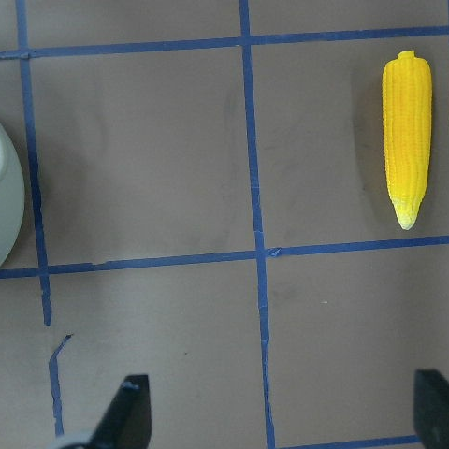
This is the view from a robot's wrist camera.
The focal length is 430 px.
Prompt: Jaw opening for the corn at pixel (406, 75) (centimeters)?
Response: Approx. 4.5 centimeters

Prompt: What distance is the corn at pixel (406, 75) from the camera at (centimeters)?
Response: Approx. 44.4 centimeters

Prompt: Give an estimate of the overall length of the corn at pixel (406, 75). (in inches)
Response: Approx. 7.4 inches

